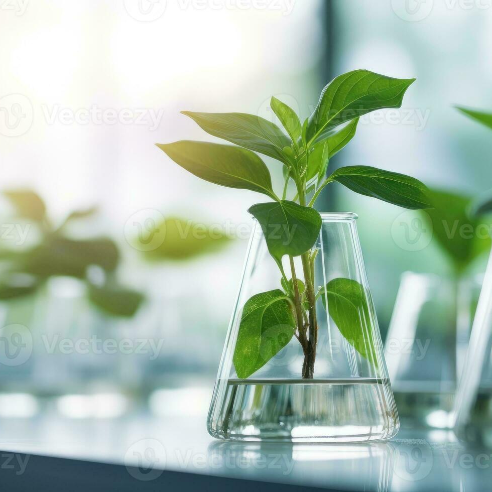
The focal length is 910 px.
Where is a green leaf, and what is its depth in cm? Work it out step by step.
Pixel: (222, 165)
Edge pixels: (157, 144), (270, 181)
Size in pixels = √((270 − 157)² + (181 − 144)²) = 119 px
True size ≈ 5.7 cm
Depth = focal length × true size ÷ size in pixels = 910 × 5.7 ÷ 119 = 43.6 cm
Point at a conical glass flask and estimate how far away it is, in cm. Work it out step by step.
Pixel: (336, 359)
Edge pixels: (292, 439), (325, 213)
Size in pixels = √((325 − 292)² + (439 − 213)²) = 228 px
True size ≈ 10.8 cm
Depth = focal length × true size ÷ size in pixels = 910 × 10.8 ÷ 228 = 43.1 cm
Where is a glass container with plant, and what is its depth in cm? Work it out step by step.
Pixel: (303, 273)
Edge pixels: (300, 439), (327, 85)
Size in pixels = √((327 − 300)² + (439 − 85)²) = 355 px
True size ≈ 17.1 cm
Depth = focal length × true size ÷ size in pixels = 910 × 17.1 ÷ 355 = 43.8 cm
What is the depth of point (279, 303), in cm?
43.9
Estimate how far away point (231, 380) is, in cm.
43.4
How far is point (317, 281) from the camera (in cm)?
44.5
